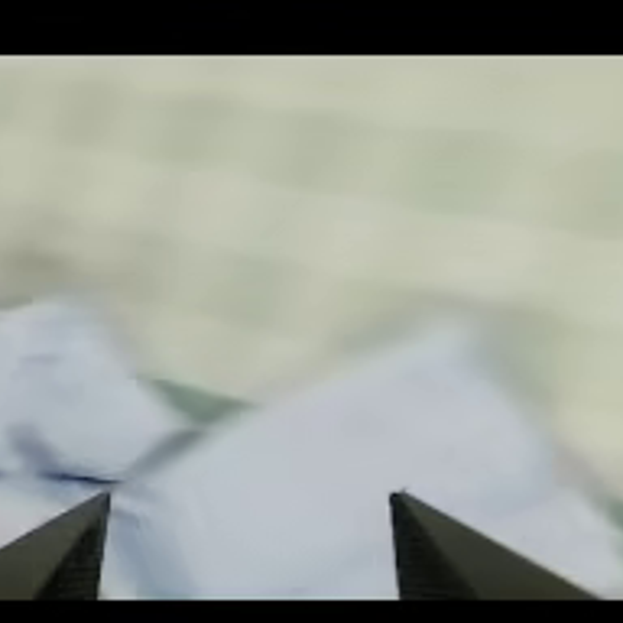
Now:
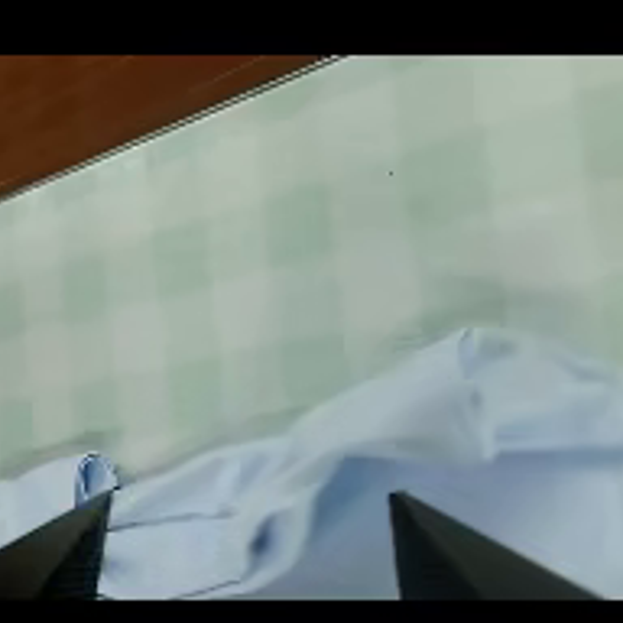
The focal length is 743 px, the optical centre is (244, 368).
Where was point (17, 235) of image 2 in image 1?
out of view
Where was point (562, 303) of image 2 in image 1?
out of view
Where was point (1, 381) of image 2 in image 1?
out of view
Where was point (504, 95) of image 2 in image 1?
out of view
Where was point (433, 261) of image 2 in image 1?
out of view
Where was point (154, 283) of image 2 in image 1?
out of view
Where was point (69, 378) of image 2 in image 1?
out of view
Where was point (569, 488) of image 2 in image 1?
out of view
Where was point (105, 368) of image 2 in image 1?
out of view
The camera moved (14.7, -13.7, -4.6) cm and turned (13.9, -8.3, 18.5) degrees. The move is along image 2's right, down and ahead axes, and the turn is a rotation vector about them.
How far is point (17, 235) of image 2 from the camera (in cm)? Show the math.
Match in image 1: out of view, so can't triangulate
Estimated depth ≈ 51.9 cm
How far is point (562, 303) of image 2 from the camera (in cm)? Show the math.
Match in image 1: out of view, so can't triangulate
Estimated depth ≈ 32.1 cm
